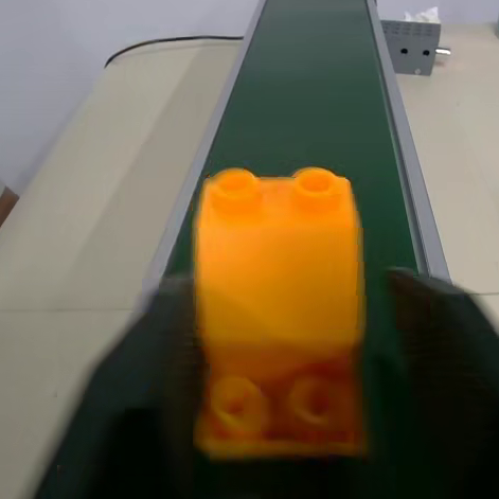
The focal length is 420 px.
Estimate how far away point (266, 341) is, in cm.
9.0
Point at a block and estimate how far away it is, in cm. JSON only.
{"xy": [281, 309], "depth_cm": 9.0}
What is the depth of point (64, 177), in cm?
30.4
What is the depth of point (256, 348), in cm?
9.1
